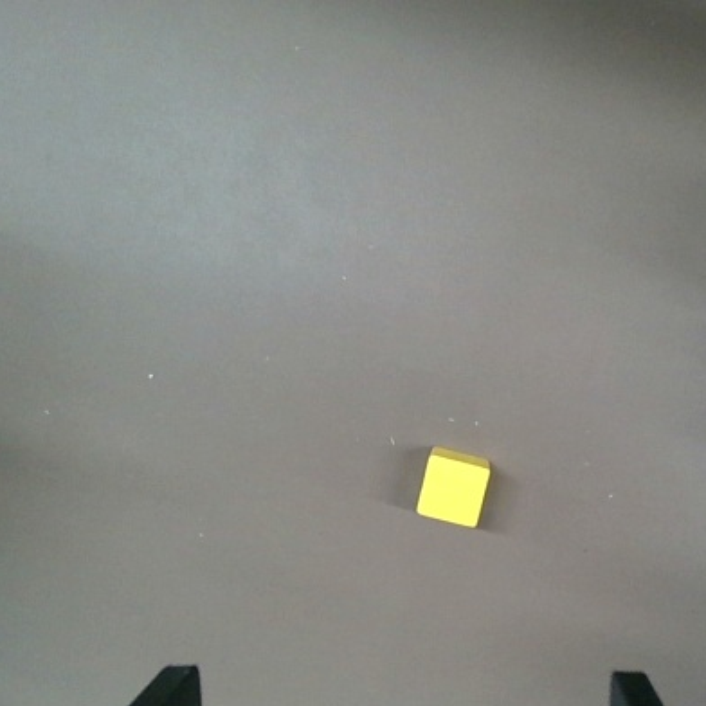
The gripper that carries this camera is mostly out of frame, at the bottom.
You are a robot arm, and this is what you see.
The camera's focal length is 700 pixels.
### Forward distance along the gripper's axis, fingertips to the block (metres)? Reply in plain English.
Around 0.389 metres to go.

